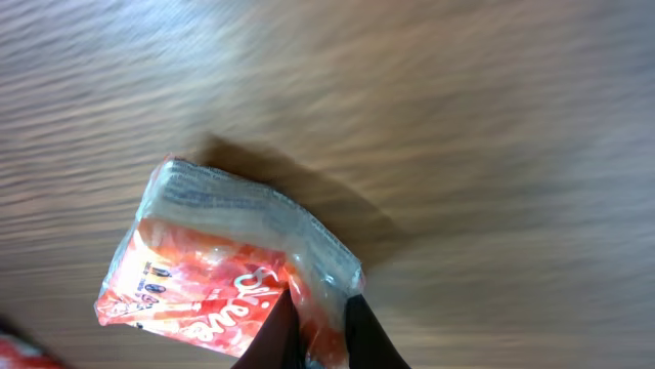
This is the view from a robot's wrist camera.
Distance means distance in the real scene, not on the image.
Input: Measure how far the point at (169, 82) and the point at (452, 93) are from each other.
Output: They're about 2.7 in apart.
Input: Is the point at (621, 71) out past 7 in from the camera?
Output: no
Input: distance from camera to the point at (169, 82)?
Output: That's 3.3 in.
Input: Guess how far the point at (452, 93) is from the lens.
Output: It's about 2.9 in away.
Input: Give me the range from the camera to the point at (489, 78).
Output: I'd estimate 2.8 in.
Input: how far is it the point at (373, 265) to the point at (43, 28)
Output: Roughly 4.3 in in a straight line.
